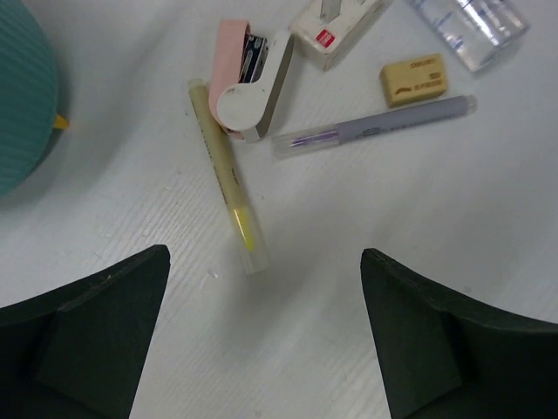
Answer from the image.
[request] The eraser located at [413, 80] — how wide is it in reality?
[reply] 0.023 meters.
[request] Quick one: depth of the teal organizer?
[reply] 0.168 meters.
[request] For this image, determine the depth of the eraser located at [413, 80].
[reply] 0.190 meters.
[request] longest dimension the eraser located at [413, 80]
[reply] 0.034 meters.
